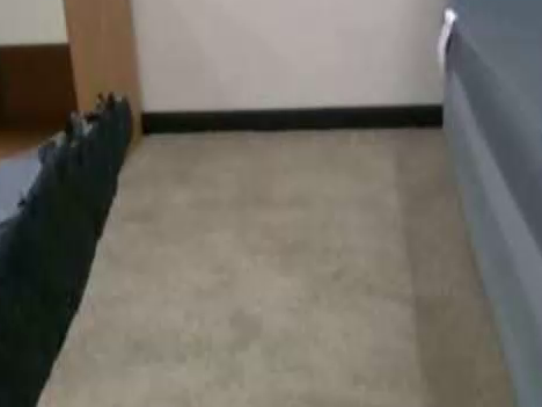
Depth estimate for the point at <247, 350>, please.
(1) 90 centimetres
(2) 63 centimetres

1

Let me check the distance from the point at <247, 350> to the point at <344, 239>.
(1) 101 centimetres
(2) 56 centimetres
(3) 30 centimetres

3

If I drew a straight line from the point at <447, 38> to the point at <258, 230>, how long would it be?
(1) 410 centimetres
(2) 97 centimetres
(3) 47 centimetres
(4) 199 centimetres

3

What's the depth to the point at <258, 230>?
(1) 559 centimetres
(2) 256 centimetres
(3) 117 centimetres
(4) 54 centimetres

3

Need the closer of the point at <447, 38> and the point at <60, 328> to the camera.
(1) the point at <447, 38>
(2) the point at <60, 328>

2

